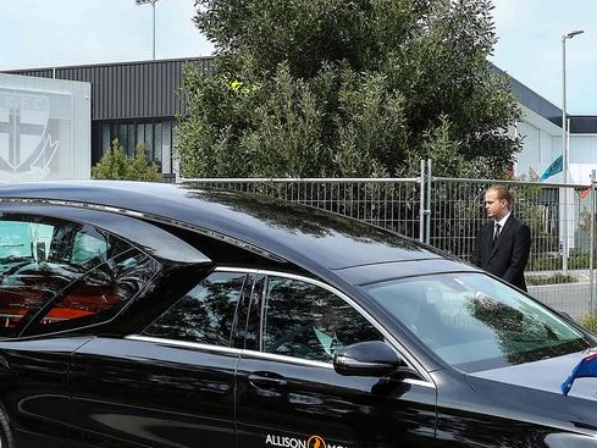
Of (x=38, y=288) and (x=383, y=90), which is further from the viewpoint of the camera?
(x=383, y=90)

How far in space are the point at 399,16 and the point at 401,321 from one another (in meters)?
12.7

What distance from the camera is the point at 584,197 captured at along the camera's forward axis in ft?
42.2

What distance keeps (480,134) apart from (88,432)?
13.2 metres

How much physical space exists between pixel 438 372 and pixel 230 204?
1925mm

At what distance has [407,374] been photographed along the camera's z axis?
5355mm

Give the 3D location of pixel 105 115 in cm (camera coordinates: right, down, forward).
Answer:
(-928, -523, 5806)

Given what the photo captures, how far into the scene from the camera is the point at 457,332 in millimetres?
5734

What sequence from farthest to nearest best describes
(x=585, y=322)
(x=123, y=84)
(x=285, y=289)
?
(x=123, y=84), (x=585, y=322), (x=285, y=289)

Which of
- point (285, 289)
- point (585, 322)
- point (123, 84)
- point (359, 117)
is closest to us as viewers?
point (285, 289)

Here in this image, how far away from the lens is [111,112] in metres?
57.9

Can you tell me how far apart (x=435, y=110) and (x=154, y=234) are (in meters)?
12.1

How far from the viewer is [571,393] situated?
16.8ft

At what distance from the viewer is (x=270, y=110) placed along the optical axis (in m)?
18.1

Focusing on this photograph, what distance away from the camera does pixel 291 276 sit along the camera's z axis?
19.3 feet

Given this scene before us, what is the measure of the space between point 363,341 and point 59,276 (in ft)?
6.73

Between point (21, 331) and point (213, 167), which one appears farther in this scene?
point (213, 167)

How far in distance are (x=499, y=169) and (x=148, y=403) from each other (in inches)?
526

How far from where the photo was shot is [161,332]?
244 inches

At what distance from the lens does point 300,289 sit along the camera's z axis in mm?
5840

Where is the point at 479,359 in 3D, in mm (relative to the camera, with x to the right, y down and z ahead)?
(833, 624, 5530)

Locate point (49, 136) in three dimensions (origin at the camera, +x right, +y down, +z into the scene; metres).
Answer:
(-10.91, -3.85, 52.86)
